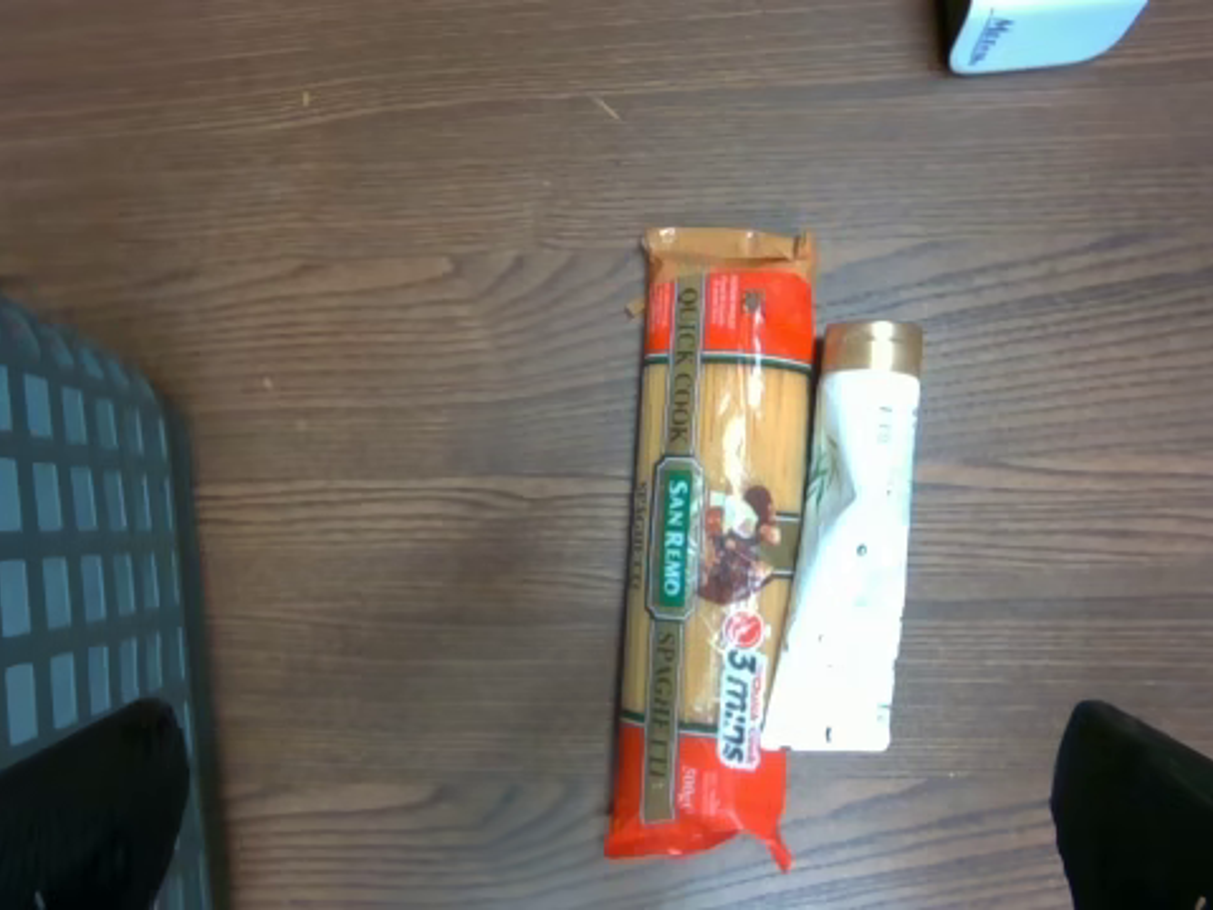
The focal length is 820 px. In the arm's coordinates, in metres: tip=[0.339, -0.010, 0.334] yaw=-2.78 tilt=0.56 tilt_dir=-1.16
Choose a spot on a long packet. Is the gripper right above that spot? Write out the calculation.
Long packet: at (718, 489)
Going straight down, the gripper lands at: (624, 588)
Offset right in the picture: about 0.047 m
Offset up in the picture: about 0.051 m
Picture right, in the arm's axes = (cos(yaw), sin(yaw)) = (cos(-2.78), sin(-2.78)) = (-0.935, -0.354)
Picture up, in the arm's axes = (-sin(yaw), cos(yaw)) = (0.354, -0.935)
Move = offset right * picture right + offset up * picture up = 0.047 * (-0.935, -0.354) + 0.051 * (0.354, -0.935) = (-0.026, -0.064) m
New position = tip + move = (0.339, -0.010) + (-0.026, -0.064) = (0.313, -0.074) m
Distance to move = sqrt((-0.026)^2 + (-0.064)^2) = 0.069 m
Lined up (within 0.02 m)? 0.069 >= 0.02, so no
